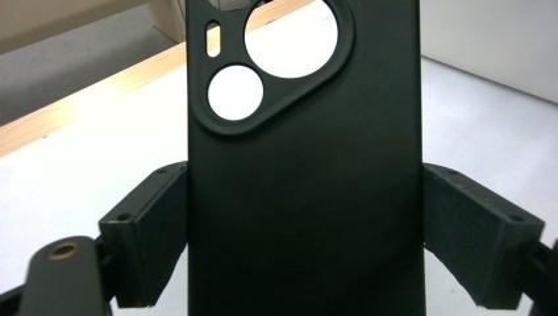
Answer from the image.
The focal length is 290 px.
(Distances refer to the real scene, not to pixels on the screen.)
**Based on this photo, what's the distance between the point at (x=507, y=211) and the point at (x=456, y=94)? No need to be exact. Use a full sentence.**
Between the point at (x=507, y=211) and the point at (x=456, y=94), the distance is 273 millimeters.

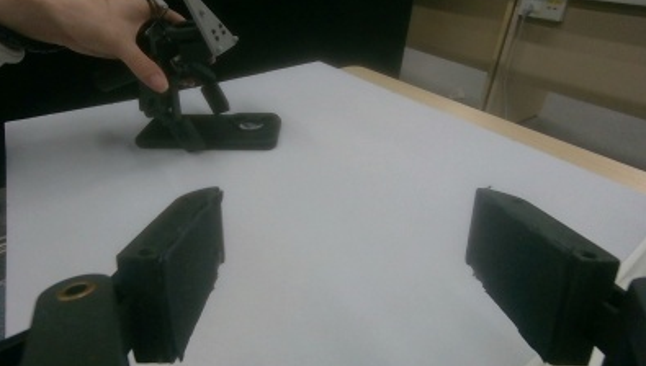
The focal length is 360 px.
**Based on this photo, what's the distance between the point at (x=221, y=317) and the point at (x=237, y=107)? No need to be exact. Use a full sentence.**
Between the point at (x=221, y=317) and the point at (x=237, y=107), the distance is 335 millimeters.

